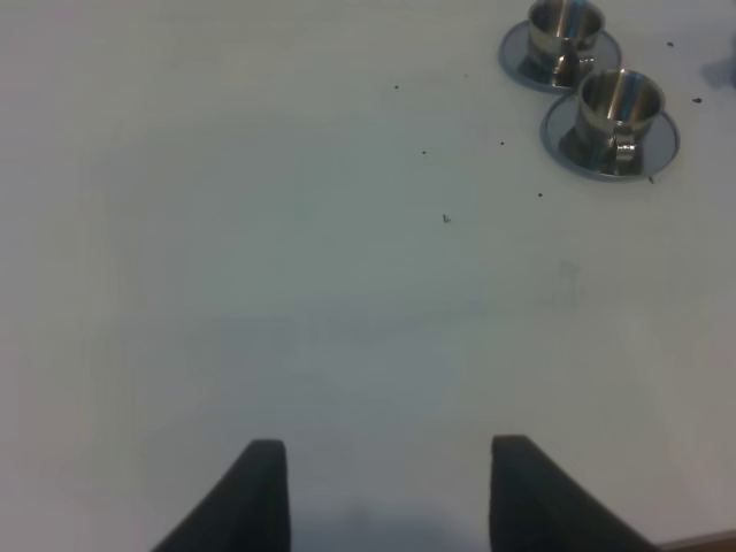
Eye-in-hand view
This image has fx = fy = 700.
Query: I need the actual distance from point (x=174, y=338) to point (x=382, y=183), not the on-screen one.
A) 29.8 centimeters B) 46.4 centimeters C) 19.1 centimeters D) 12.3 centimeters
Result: C
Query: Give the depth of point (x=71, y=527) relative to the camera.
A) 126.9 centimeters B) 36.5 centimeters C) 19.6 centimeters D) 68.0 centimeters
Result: B
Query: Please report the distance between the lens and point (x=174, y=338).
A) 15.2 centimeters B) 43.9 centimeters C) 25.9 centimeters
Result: B
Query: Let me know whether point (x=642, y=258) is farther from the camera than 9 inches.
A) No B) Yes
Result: B
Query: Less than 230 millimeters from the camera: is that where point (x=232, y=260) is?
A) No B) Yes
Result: A
